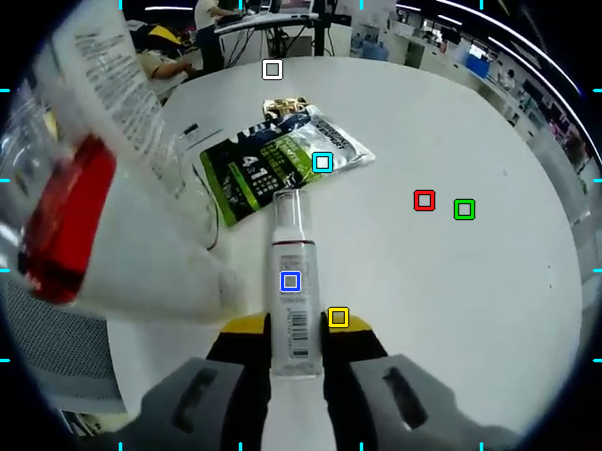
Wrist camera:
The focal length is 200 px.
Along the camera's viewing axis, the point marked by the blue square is 10.9 cm out.
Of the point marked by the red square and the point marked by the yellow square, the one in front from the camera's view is the point marked by the yellow square.
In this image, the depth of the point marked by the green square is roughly 16.0 cm.
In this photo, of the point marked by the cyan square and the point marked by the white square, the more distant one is the point marked by the white square.
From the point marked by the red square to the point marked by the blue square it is 15.0 cm.
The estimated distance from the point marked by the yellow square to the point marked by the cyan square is 14.0 cm.
